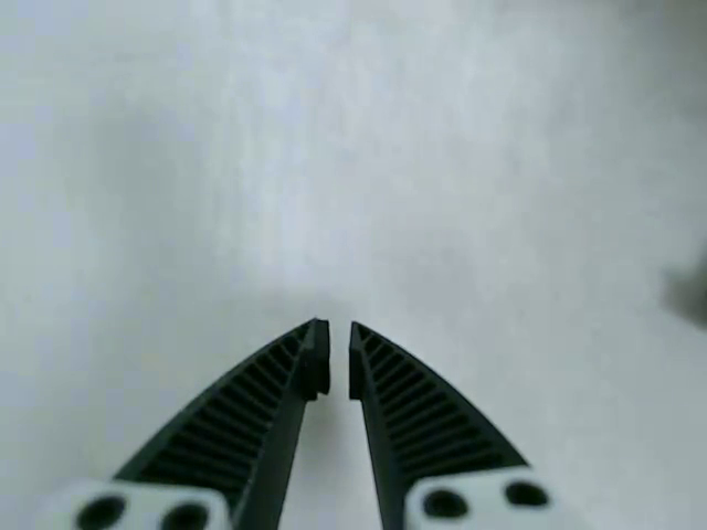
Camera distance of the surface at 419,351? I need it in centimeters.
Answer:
14.2 cm
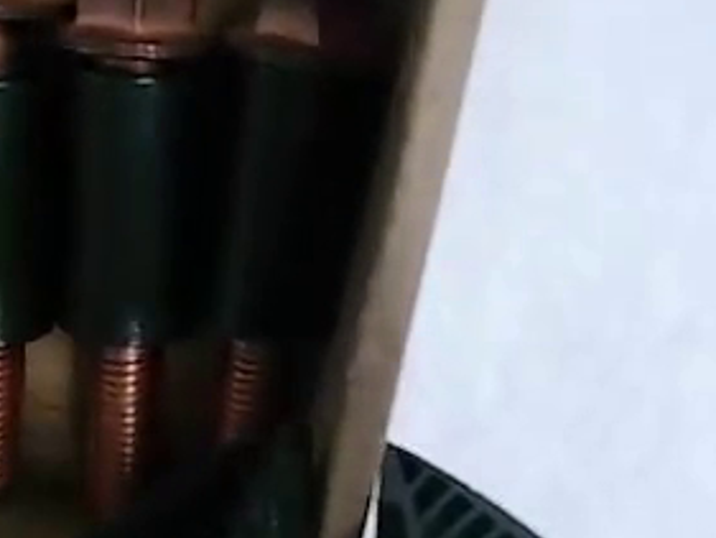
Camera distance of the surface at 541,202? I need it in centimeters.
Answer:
15.6 cm
